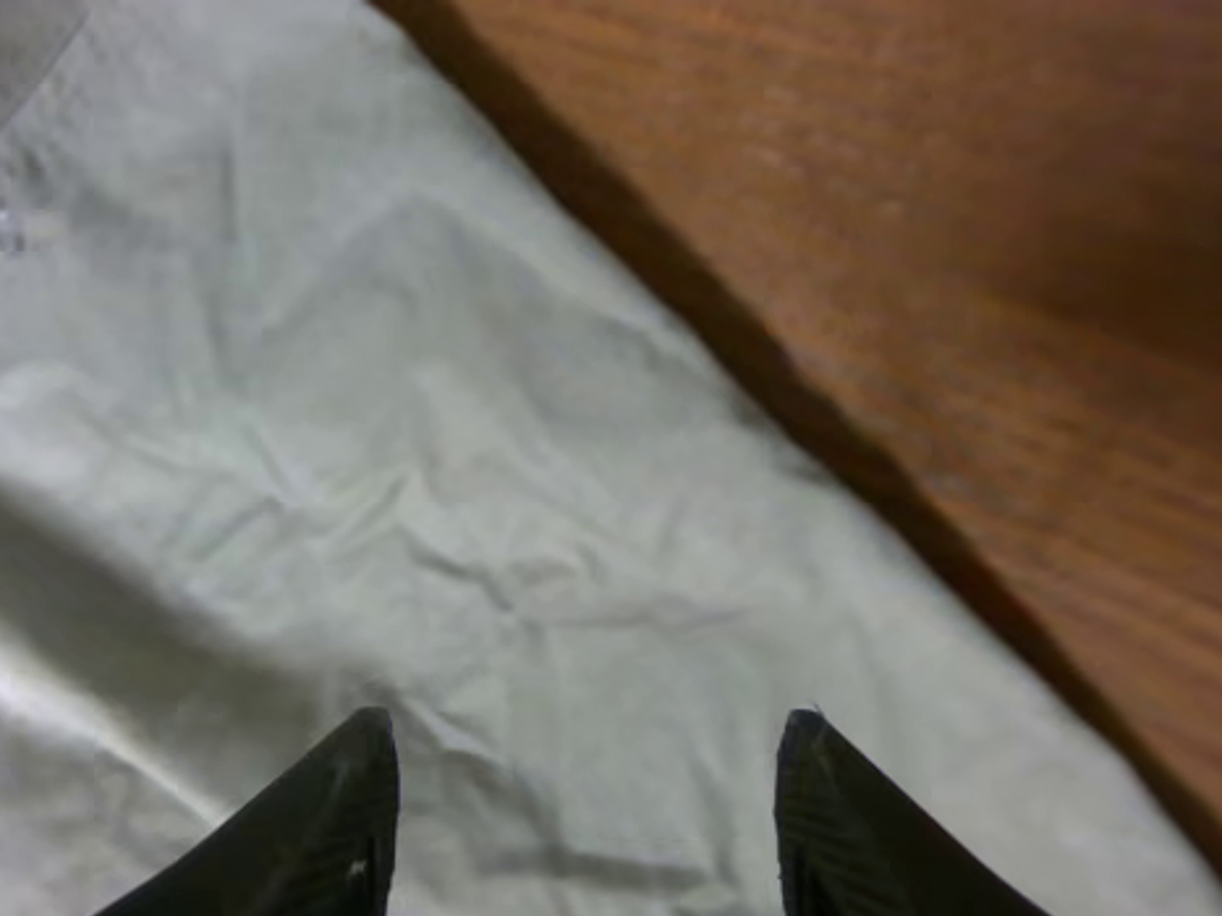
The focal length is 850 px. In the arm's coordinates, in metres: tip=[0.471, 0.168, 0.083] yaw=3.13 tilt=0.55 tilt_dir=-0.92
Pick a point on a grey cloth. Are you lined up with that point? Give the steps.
Grey cloth: pixel (257, 446)
Where the gripper would land: (741, 629)
Offset right in the image ≈ -0.129 m
Offset up in the image ≈ 0.040 m
Image right, in the arm's axes = (cos(yaw), sin(yaw)) = (cos(3.13), sin(3.13)) = (-1.000, 0.012)
Image up, in the arm's axes = (-sin(yaw), cos(yaw)) = (-0.012, -1.000)
Move = offset right * image right + offset up * image up = -0.129 * (-1.000, 0.012) + 0.040 * (-0.012, -1.000) = (0.129, -0.042) m
Target = tip + move = (0.471, 0.168) + (0.129, -0.042) = (0.600, 0.126) m
Length of the move = sqrt(0.129^2 + (-0.042)^2) = 0.136 m
Lined up (within 0.02 m)? 0.136 >= 0.02, so no
